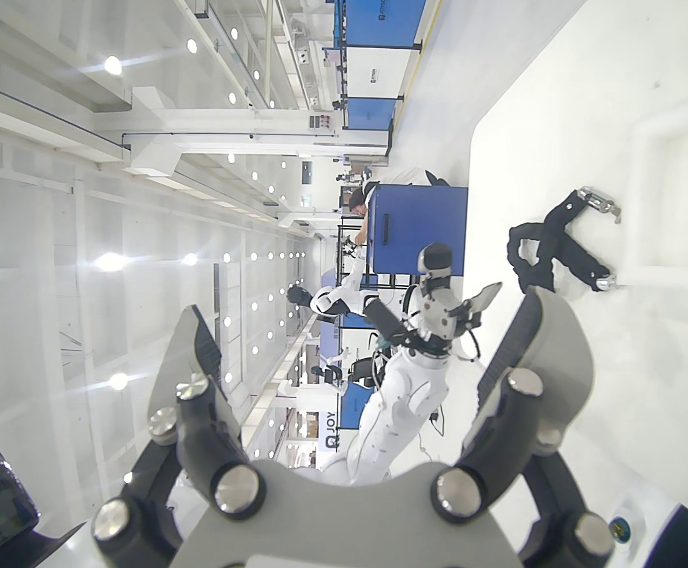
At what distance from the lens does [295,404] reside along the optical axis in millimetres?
5765

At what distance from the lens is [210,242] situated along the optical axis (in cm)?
535.9

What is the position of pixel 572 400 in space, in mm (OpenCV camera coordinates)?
(61, 31, 77)

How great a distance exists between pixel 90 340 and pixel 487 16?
4.776 m

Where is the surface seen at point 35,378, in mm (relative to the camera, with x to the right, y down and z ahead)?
(-2964, 904, 2646)

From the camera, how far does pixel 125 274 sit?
12.250 ft

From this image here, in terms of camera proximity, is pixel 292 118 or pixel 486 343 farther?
pixel 292 118

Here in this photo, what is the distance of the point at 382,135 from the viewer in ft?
16.065

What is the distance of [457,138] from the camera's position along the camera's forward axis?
2602 mm

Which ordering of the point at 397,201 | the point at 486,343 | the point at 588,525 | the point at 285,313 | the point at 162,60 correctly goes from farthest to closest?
the point at 285,313, the point at 162,60, the point at 397,201, the point at 486,343, the point at 588,525

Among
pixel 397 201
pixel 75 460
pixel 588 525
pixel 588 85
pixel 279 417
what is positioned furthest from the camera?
pixel 279 417

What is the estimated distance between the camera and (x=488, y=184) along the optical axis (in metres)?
0.702

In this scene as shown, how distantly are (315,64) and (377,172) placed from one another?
2407 mm

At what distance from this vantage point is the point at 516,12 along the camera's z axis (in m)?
1.712

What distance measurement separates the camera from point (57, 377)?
283.7 cm

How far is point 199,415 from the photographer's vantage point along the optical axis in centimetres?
7.6

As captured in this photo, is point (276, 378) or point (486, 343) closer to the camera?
point (486, 343)

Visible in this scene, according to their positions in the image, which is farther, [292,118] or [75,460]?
[292,118]

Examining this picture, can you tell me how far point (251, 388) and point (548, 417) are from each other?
6510mm

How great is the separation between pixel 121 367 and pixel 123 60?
370.4 cm

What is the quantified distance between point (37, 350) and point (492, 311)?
3931mm

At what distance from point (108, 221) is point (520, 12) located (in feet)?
14.549

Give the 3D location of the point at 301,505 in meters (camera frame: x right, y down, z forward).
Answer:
(-0.008, 0.043, 0.057)
